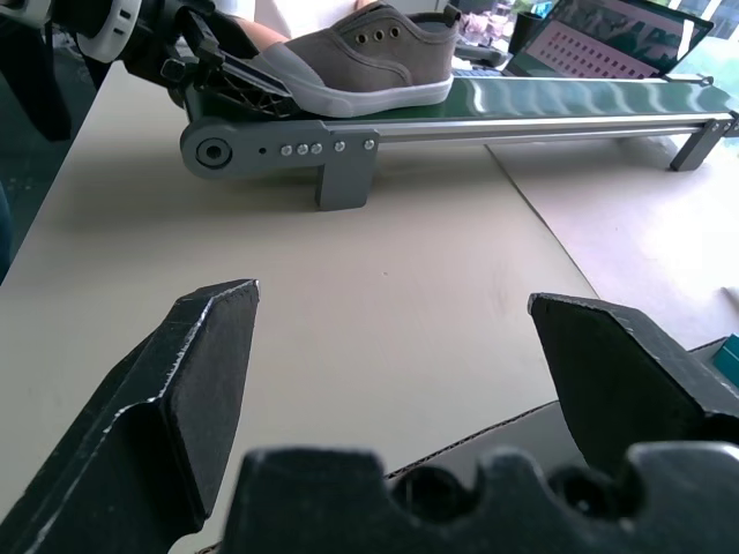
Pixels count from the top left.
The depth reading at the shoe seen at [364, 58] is 0.30 meters.
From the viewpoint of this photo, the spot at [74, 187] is 0.31 meters away.
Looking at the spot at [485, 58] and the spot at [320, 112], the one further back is the spot at [485, 58].
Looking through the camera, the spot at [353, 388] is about 0.24 meters away.
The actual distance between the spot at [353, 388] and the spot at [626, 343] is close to 0.18 meters.
